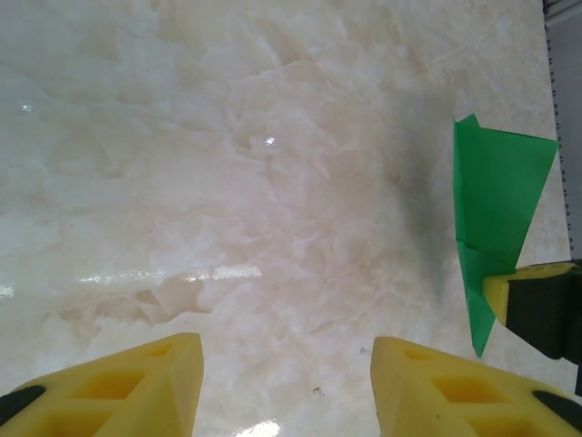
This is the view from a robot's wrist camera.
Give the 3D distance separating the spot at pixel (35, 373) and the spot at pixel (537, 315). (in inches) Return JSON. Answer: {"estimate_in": 11.5}
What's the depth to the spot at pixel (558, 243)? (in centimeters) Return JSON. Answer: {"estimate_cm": 51.1}
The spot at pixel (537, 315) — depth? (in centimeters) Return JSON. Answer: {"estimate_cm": 23.1}
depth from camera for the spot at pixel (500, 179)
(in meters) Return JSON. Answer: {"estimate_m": 0.263}
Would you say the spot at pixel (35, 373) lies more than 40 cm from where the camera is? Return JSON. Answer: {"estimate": false}
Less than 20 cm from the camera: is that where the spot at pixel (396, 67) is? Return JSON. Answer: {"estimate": false}
